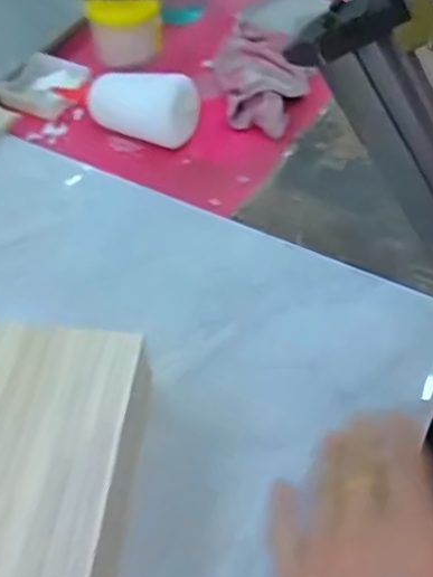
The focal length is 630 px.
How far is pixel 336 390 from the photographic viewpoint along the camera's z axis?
0.437m

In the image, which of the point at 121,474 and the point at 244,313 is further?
the point at 244,313

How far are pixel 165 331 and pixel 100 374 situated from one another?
0.100 metres

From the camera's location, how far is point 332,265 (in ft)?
1.655

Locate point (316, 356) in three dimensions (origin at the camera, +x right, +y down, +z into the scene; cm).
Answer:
(7.2, 4.9, 45.4)

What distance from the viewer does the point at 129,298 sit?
479 mm

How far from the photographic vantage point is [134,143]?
623mm

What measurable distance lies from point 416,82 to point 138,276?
0.265 meters

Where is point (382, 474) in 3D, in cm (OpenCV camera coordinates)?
(7.6, 8.6, 28.9)

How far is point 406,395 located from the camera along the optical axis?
0.436 metres

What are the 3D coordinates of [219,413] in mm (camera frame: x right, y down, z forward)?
(2, 83, 418)

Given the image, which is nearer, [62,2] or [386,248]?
[386,248]

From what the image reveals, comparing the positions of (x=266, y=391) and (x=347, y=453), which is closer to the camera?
(x=347, y=453)

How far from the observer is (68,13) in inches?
30.54

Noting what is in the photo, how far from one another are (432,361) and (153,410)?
0.657 feet

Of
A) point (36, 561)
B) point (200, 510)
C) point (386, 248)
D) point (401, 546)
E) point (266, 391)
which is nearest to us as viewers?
point (401, 546)

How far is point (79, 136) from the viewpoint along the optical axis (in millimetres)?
646

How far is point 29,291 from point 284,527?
0.900 ft

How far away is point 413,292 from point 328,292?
0.064 metres

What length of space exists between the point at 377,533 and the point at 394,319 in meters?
0.233

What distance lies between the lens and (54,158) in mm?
583

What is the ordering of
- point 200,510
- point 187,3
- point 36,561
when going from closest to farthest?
point 36,561, point 200,510, point 187,3

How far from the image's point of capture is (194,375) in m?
0.438
